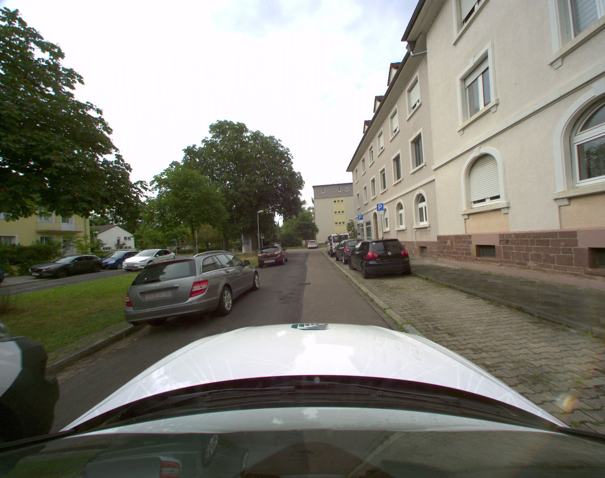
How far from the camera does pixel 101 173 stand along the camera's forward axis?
17.2 feet

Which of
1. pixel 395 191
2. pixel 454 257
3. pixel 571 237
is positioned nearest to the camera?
pixel 571 237

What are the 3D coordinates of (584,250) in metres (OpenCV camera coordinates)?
(5.71, 0.26, 4.66)

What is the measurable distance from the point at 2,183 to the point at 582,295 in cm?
1100

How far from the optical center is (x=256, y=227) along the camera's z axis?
25.8m

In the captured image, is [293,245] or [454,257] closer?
[454,257]

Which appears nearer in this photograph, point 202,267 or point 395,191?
point 202,267

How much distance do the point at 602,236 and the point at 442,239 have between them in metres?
5.27

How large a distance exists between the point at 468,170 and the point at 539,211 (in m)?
2.98

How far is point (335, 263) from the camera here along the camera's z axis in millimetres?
14478

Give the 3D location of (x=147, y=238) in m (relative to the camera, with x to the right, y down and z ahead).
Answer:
(-35.80, 0.18, 50.86)

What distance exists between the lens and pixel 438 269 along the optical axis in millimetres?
8404

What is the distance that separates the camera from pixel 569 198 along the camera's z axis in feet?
16.1

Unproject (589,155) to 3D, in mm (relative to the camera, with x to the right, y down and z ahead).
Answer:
(6232, -1786, 4979)

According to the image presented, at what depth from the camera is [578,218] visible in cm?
476

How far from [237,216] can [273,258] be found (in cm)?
1158

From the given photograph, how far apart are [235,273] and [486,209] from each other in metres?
7.74

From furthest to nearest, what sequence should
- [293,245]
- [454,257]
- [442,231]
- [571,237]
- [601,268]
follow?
[293,245], [442,231], [454,257], [571,237], [601,268]

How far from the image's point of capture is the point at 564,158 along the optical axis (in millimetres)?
4992

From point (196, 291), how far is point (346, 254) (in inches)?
399

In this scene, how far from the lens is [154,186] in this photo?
580 inches

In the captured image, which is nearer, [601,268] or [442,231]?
[601,268]

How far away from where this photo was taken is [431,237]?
11.0 meters
